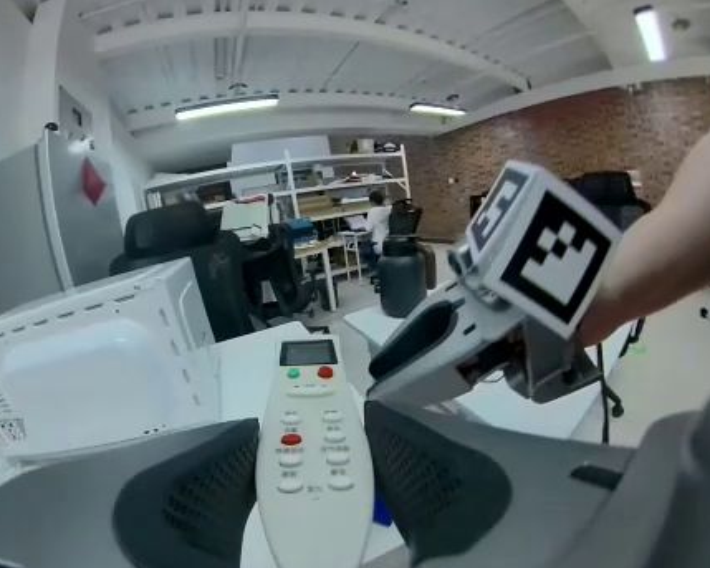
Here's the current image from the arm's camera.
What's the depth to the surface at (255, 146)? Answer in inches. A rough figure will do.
Around 142 inches.
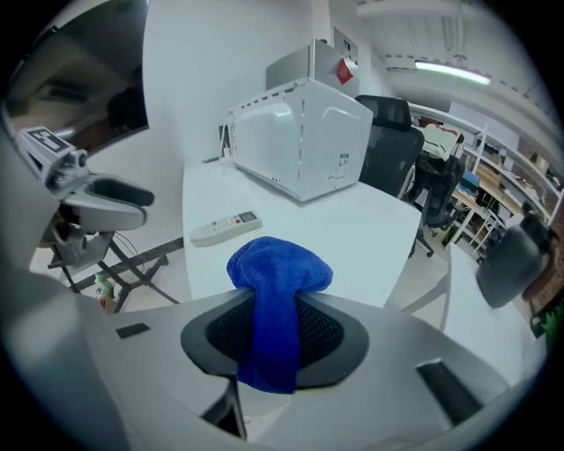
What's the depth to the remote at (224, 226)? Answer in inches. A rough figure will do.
Around 9 inches.
